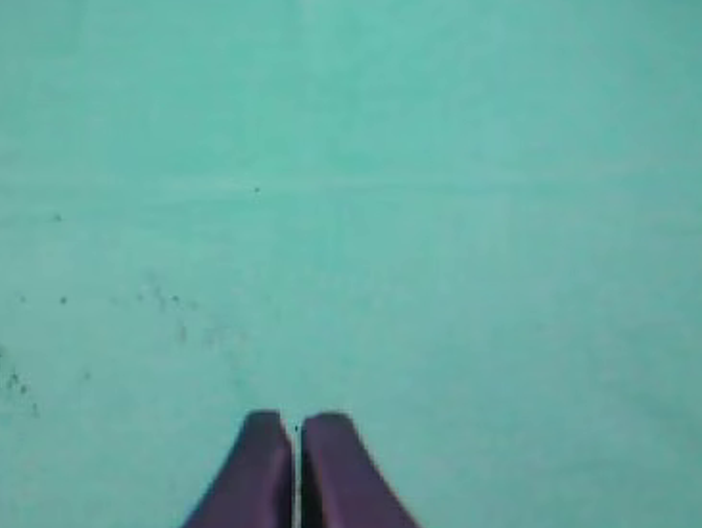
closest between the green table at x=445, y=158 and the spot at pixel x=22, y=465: the spot at pixel x=22, y=465
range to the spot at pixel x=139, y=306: 13.2 inches
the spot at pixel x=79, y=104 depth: 17.6 inches
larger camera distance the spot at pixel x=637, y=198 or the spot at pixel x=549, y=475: the spot at pixel x=637, y=198
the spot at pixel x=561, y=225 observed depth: 13.5 inches
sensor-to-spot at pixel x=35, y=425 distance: 11.8 inches
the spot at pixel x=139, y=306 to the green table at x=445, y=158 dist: 5.3 inches
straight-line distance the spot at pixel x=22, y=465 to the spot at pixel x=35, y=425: 0.6 inches
